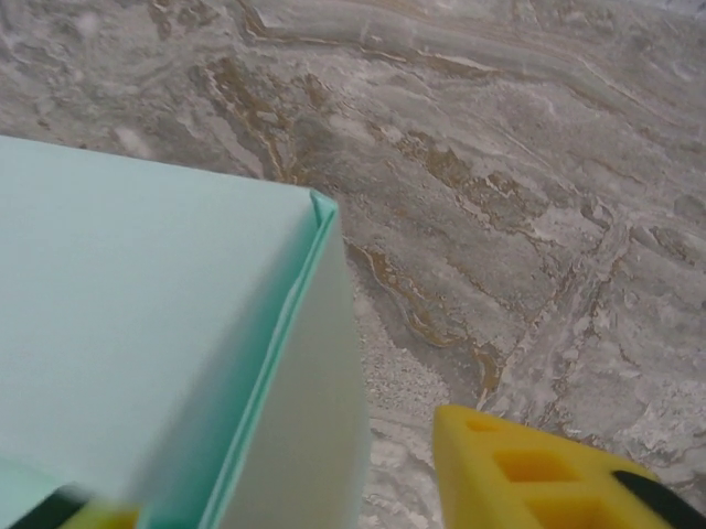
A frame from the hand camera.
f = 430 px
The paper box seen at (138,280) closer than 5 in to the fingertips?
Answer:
Yes.
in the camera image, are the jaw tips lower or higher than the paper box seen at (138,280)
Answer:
Lower.
